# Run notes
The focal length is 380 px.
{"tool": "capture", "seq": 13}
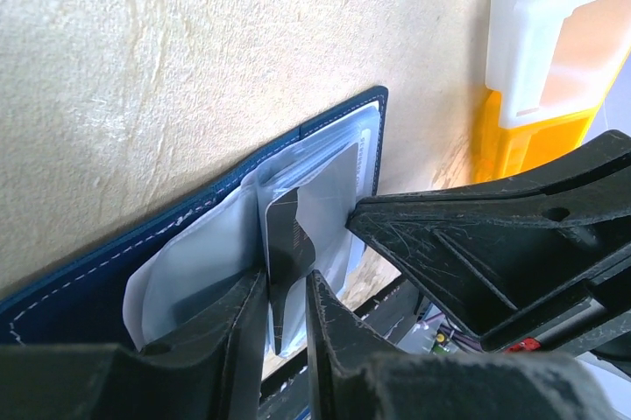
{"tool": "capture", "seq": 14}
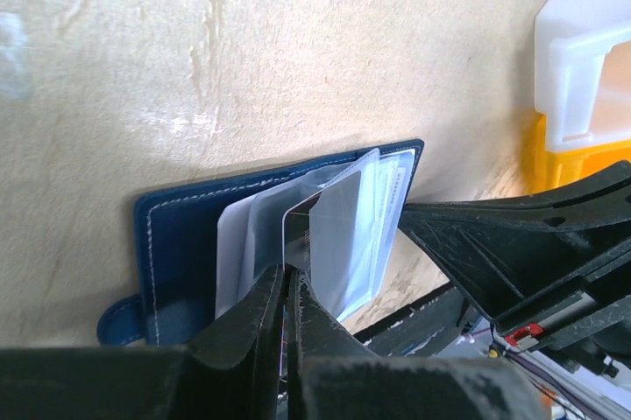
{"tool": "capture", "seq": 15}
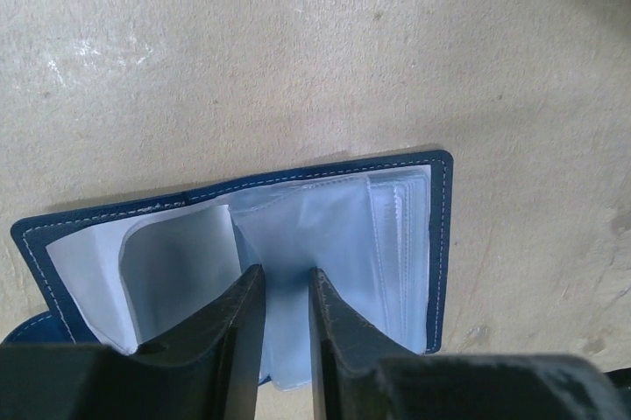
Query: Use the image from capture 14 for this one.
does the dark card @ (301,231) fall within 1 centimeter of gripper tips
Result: No
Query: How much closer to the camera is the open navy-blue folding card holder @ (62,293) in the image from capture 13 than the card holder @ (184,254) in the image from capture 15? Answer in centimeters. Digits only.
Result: 4.9
